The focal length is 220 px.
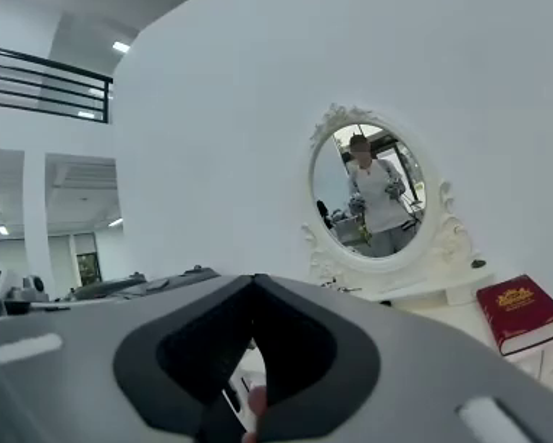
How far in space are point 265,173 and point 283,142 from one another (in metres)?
0.17

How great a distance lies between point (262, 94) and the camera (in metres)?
0.99

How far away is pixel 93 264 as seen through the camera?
5.69m

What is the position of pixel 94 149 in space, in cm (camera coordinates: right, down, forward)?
(-200.5, -70.3, 185.5)

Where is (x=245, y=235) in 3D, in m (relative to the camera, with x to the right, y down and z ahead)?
(-0.163, 0.075, 1.161)

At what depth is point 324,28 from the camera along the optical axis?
784mm

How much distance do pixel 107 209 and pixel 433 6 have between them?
5.88 m

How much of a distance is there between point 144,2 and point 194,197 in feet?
14.62

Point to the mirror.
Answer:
(369, 186)

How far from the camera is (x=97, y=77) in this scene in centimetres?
194.0

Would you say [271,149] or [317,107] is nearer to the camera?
[317,107]

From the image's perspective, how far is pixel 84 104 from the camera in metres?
1.85

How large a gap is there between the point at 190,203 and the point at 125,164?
112.9 centimetres

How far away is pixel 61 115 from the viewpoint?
153.6 centimetres

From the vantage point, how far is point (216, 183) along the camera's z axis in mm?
1217

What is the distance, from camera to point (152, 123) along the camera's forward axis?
150.9 cm

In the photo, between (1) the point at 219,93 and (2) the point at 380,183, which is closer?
(2) the point at 380,183

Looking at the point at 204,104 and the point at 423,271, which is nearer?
the point at 423,271
